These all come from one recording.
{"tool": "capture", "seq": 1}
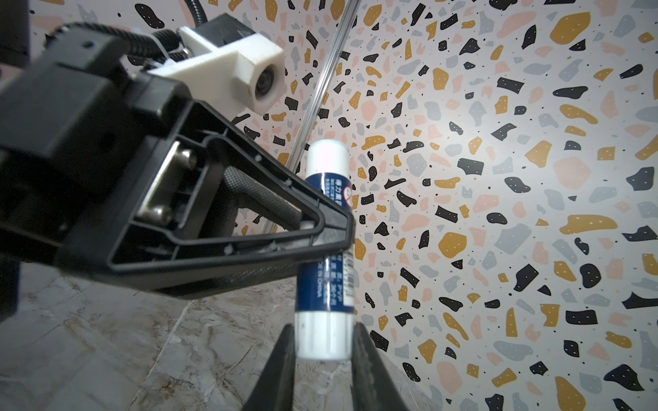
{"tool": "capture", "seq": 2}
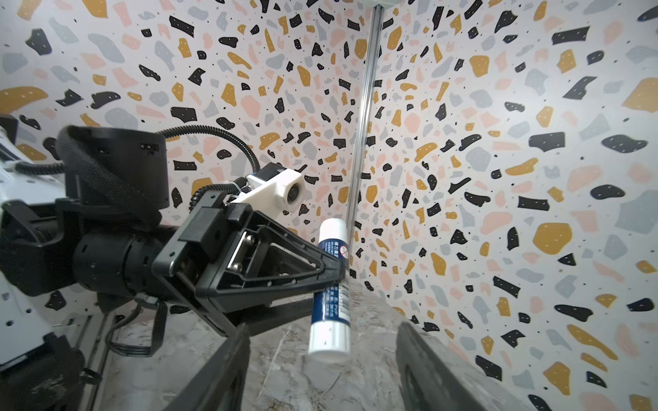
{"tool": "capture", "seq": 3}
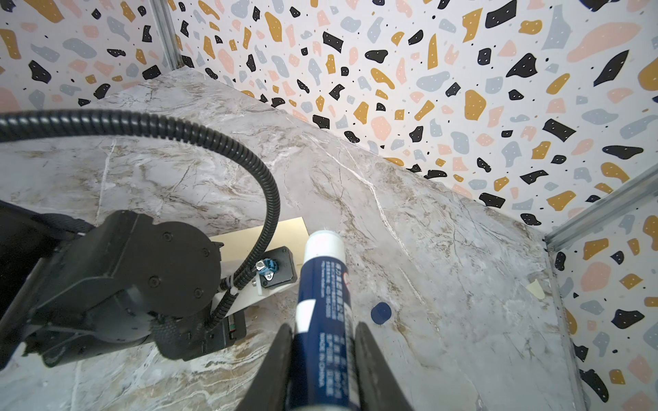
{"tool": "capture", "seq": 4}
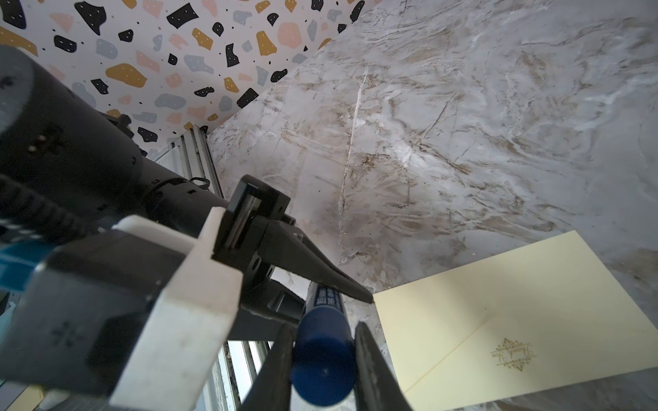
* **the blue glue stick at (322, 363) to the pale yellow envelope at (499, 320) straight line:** 24.0 cm
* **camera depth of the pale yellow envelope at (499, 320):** 22.9 cm
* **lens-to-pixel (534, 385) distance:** 20.3 cm
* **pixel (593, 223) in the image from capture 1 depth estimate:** 44.9 cm
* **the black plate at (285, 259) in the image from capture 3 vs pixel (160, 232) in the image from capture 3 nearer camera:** Pixel (160, 232) in the image from capture 3
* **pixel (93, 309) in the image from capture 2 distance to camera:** 55.2 cm
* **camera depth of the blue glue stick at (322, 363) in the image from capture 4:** 7.5 cm
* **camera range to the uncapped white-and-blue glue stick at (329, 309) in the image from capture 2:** 14.0 cm
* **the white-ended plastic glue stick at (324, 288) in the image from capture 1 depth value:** 8.8 cm
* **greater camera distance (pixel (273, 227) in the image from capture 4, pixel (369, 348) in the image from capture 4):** Pixel (273, 227) in the image from capture 4
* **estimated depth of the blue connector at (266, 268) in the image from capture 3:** 21.1 cm
